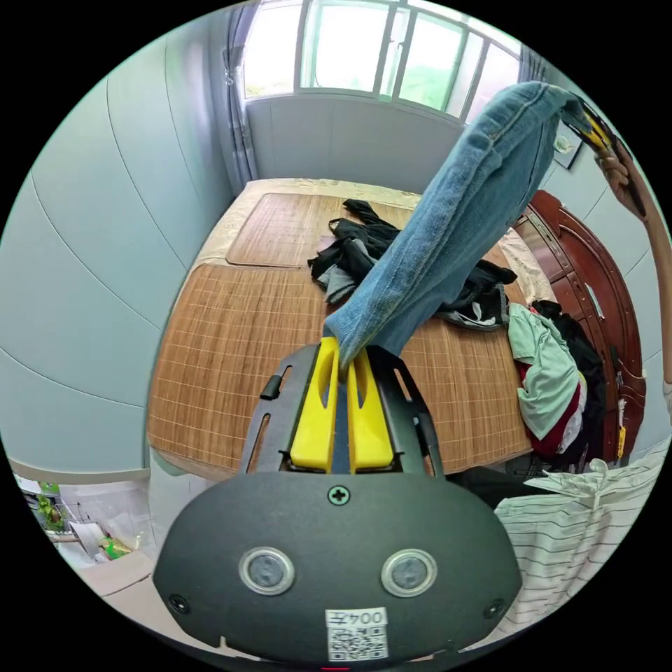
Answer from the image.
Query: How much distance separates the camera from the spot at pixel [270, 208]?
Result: About 1304 millimeters from the camera.
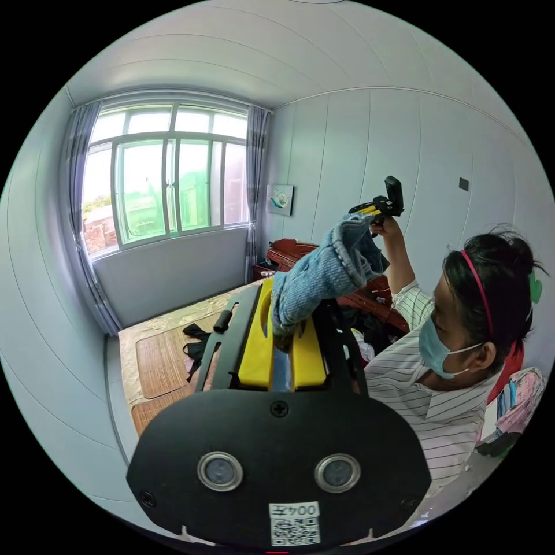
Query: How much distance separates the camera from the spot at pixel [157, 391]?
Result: About 1154 millimeters from the camera.
